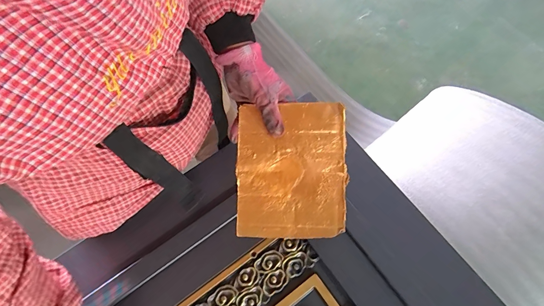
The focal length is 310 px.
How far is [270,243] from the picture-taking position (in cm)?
51.2

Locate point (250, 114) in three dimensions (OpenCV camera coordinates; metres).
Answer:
(-0.029, -0.052, 0.413)

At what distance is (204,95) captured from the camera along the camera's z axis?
1.383 ft

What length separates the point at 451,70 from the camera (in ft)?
4.62

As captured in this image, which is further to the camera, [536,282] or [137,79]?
[536,282]

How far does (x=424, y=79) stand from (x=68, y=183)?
1474 mm

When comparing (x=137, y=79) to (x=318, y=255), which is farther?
(x=318, y=255)

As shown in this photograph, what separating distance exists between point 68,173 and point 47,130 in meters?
0.17

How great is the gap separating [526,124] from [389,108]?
0.83 meters

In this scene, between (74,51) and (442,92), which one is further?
(442,92)

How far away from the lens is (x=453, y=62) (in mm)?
1428

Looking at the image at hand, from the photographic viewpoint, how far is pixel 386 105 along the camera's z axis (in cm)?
149.2

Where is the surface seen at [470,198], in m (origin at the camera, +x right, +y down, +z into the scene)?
(0.396, 0.090, 0.614)

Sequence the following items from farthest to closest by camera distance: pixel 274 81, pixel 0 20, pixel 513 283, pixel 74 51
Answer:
pixel 513 283
pixel 274 81
pixel 74 51
pixel 0 20

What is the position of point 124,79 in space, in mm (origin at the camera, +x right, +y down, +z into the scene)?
(-122, -61, 256)

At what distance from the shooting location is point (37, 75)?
20.4 cm

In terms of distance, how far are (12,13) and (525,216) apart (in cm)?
77.1

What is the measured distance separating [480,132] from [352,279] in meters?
0.46

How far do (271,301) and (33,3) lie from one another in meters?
0.46

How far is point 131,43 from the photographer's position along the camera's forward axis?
23.0 centimetres

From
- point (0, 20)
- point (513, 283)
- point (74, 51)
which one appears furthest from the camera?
point (513, 283)

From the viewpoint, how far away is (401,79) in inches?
57.89

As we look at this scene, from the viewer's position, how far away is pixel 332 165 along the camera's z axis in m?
0.40
